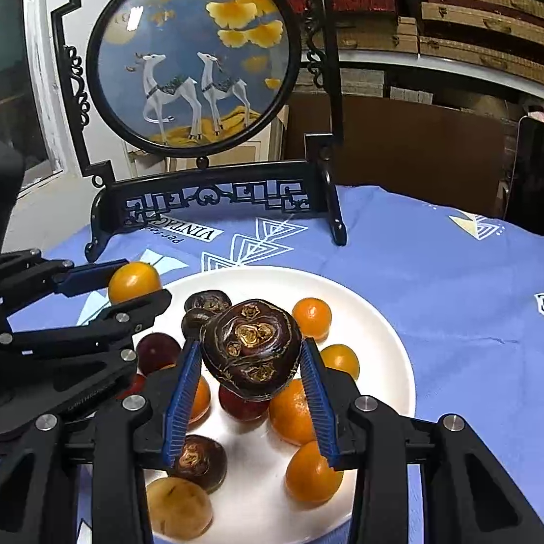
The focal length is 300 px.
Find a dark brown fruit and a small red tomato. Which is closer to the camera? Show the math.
Dark brown fruit: at (253, 341), depth ~ 11.3 cm
Small red tomato: at (242, 410), depth ~ 18.5 cm
Depths: 11.3 < 18.5
Answer: dark brown fruit
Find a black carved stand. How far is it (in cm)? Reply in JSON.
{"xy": [299, 186], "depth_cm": 43.6}
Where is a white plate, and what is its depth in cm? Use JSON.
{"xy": [256, 519], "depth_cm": 13.9}
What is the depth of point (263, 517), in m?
0.14
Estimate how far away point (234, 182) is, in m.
0.43
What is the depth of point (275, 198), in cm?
44.7
